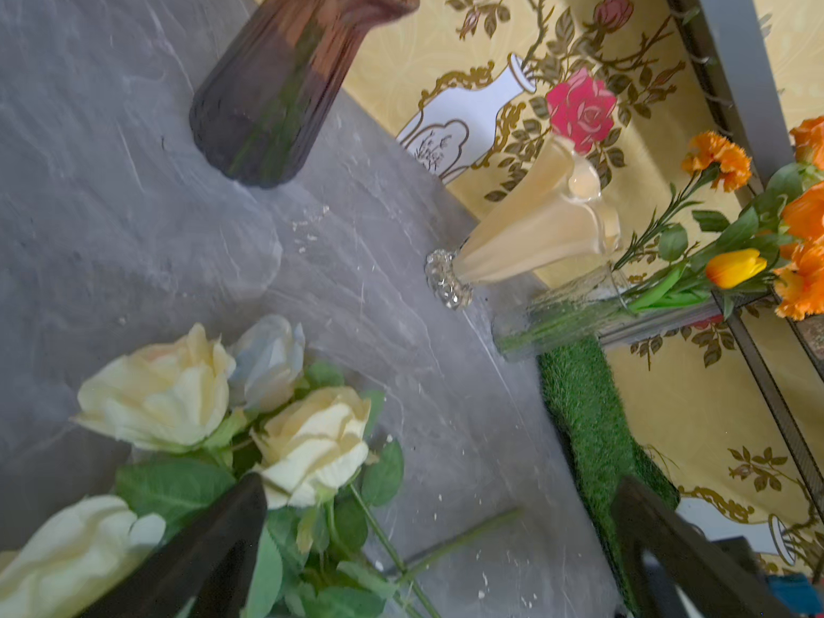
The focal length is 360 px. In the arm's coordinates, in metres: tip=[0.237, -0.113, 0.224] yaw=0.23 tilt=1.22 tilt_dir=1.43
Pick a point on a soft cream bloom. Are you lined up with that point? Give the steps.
Soft cream bloom: at (155, 399)
Spot straight below the gripper: (189, 529)
Error right in the picture ≈ -0.053 m
Error up in the picture ≈ 0.044 m
Picture right, in the arm's axes = (cos(yaw), sin(yaw)) = (cos(0.23), sin(0.23)) = (0.974, 0.228)
Picture up, in the arm's axes = (-sin(yaw), cos(yaw)) = (-0.228, 0.974)
Move = error right * picture right + error up * picture up = -0.053 * (0.974, 0.228) + 0.044 * (-0.228, 0.974) = (-0.062, 0.031) m
Target = tip + move = (0.237, -0.113) + (-0.062, 0.031) = (0.175, -0.082) m
Length of the move = sqrt((-0.062)^2 + 0.031^2) = 0.069 m
Lined up (within 0.02 m)? 0.069 >= 0.02, so no
